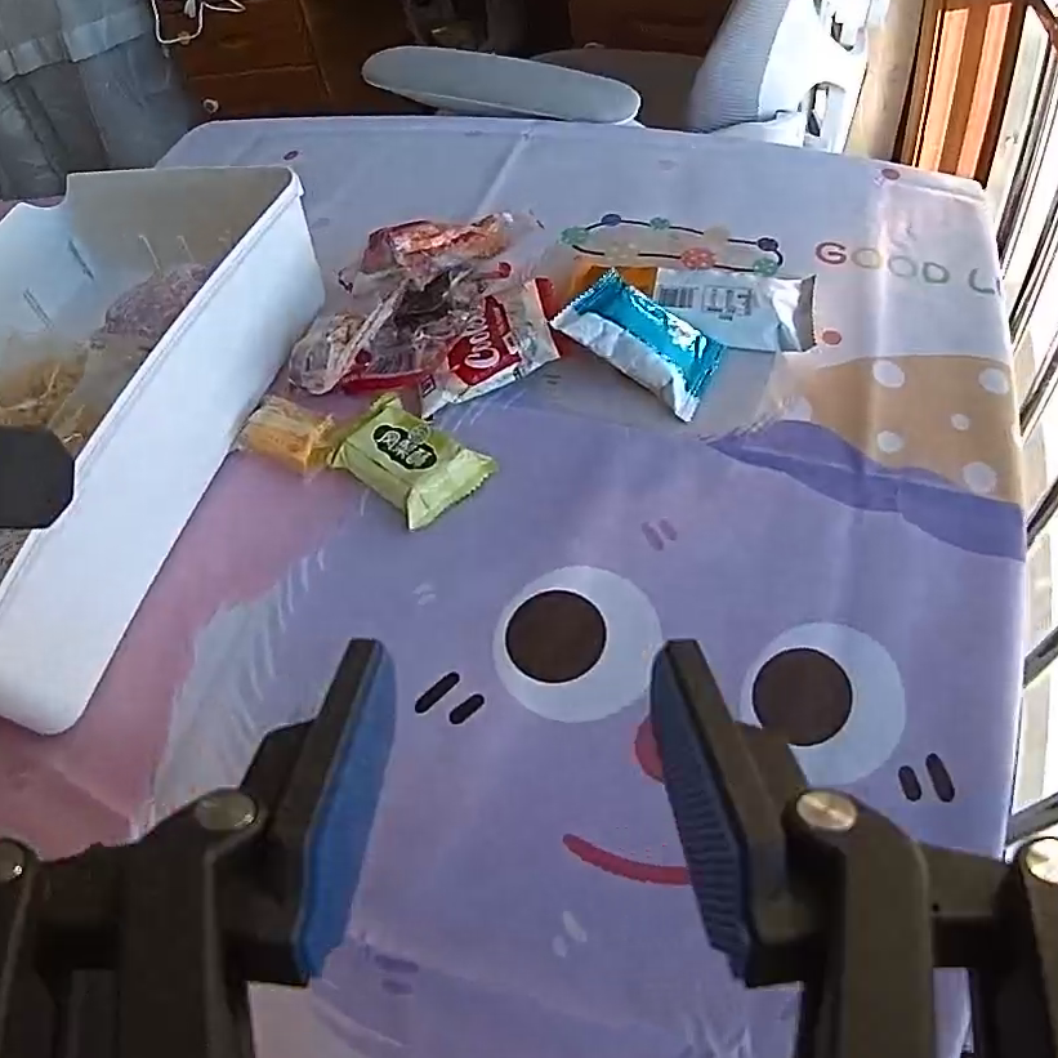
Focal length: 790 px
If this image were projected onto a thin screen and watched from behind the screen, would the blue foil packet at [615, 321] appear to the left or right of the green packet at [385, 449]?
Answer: left
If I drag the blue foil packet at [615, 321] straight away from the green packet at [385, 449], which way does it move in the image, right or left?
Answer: right
